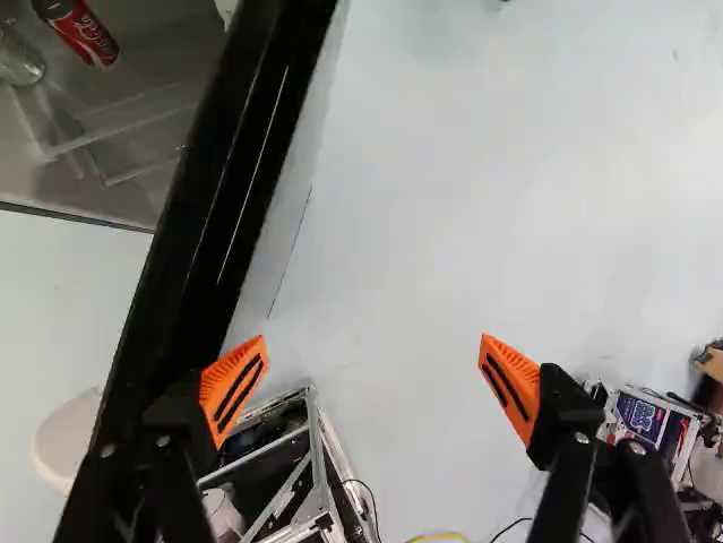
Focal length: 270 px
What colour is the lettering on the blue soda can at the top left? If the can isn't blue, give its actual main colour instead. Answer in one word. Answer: Red
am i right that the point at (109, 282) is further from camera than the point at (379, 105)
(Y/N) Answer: N
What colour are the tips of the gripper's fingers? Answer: The fingertips are orange with black strips.
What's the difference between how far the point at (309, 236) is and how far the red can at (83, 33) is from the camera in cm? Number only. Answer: 54.9
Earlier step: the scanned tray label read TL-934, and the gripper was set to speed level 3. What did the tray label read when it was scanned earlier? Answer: TL-934
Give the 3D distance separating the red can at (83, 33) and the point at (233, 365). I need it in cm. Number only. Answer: 52.5
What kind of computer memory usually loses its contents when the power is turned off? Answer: RAM, or volatile memory
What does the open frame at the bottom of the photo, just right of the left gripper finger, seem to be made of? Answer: It seems to be made of silvery metal bars.
